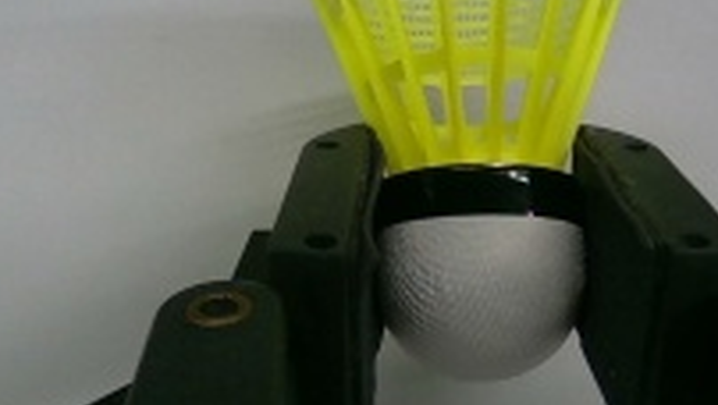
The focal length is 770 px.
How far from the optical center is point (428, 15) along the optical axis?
0.271 ft

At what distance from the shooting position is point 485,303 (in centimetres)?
8.2

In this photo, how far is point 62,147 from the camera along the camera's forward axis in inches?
5.48

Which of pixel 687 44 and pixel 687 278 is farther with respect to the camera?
pixel 687 44

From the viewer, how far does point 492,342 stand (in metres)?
0.08

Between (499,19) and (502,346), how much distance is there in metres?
0.04

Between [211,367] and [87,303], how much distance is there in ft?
0.22

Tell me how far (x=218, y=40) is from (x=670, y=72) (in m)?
0.10

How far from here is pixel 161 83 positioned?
0.15 metres

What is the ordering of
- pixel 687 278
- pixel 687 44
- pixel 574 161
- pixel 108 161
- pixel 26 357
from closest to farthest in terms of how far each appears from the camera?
1. pixel 687 278
2. pixel 574 161
3. pixel 26 357
4. pixel 108 161
5. pixel 687 44

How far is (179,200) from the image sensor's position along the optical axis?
0.14 m

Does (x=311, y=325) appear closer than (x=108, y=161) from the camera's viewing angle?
Yes

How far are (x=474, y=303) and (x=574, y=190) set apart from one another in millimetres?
18

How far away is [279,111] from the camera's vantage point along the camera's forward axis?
15.0 cm

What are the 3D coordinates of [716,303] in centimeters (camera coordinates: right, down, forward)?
(3.4, 1.0, 7.1)

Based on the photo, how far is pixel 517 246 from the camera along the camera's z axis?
0.08 m

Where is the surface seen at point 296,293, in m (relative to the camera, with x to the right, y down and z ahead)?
(-0.006, 0.009, 0.076)

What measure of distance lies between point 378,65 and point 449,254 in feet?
0.07

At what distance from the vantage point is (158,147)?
0.14 m

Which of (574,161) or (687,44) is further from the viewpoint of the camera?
(687,44)

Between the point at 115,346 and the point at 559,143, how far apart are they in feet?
0.24

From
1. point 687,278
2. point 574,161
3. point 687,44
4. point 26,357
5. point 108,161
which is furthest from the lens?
point 687,44

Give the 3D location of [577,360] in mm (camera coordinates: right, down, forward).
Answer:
(38, 27, 130)
